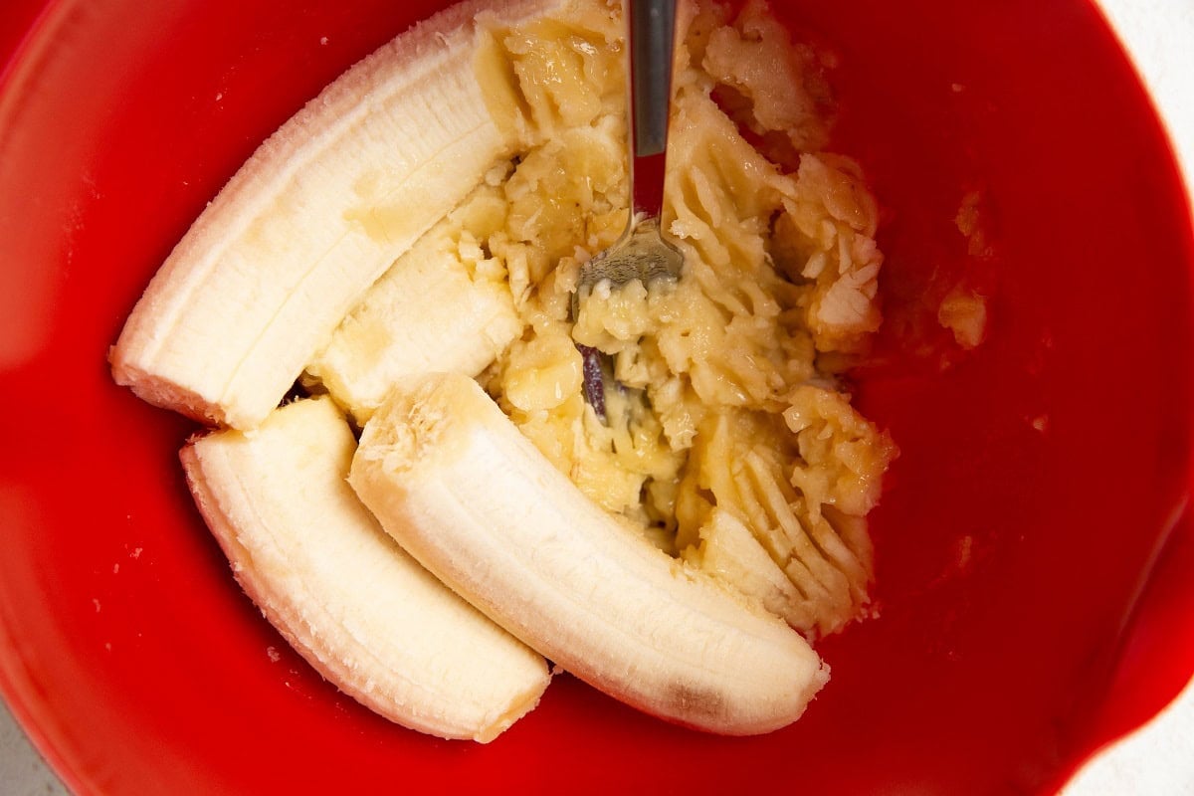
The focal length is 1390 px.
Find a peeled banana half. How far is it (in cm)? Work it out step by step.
Position in the image: (571, 568)
Endpoints: (366, 425), (789, 722)
Span in the image = √((789 - 366)² + (722 - 425)²) = 517 px
Physical span ≈ 10.0 cm
Distance from the camera = focal length · physical span / span in the image = 1390 · 10.0 / 517 = 26.9 cm
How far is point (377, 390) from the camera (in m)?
0.28
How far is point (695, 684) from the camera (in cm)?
27.1
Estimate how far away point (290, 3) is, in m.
0.26
